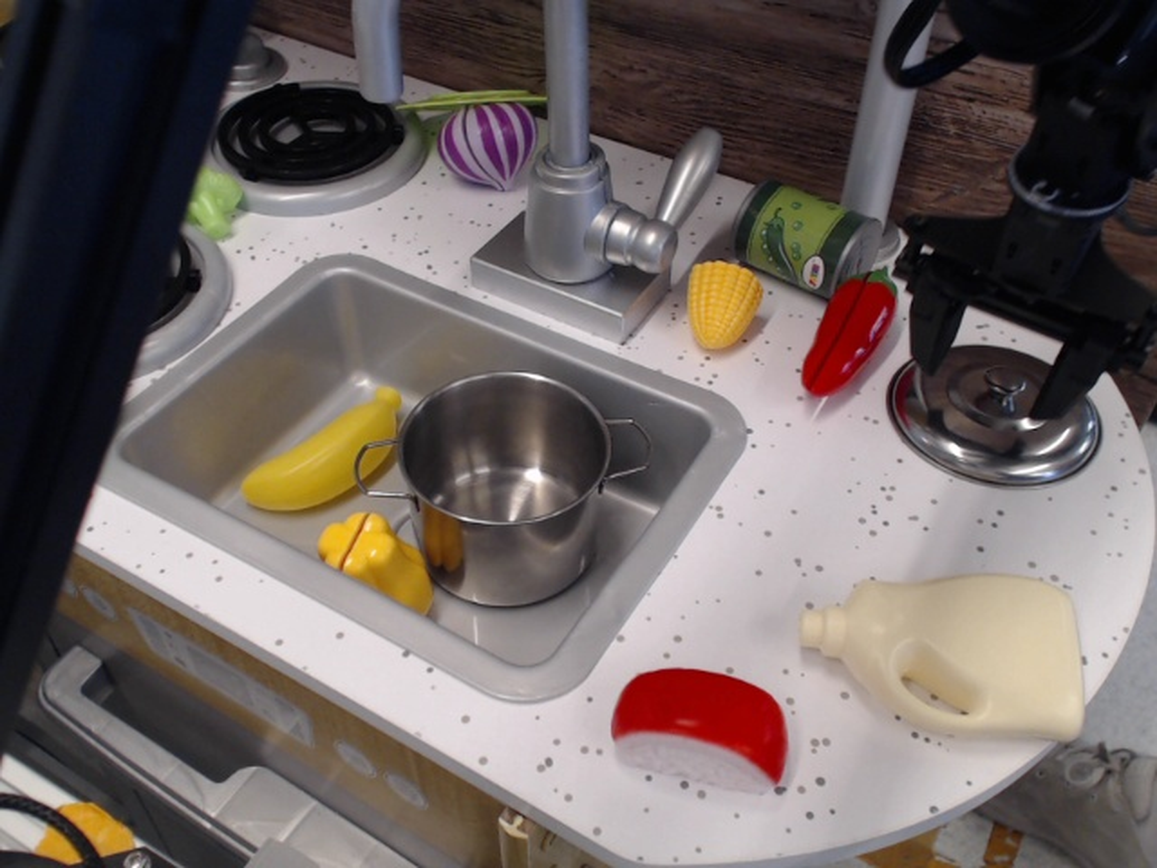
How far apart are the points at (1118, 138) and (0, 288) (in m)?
0.33
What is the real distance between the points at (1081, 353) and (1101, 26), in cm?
17.2
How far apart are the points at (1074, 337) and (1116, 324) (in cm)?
1.5
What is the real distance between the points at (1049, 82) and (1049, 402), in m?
0.13
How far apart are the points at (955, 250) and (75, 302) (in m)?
0.36
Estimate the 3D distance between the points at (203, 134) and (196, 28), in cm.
1.5
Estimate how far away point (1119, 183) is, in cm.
38.2
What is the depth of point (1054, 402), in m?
0.45
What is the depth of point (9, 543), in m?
0.17
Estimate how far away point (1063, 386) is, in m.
0.44
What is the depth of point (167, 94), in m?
0.14
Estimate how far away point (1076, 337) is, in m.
0.42
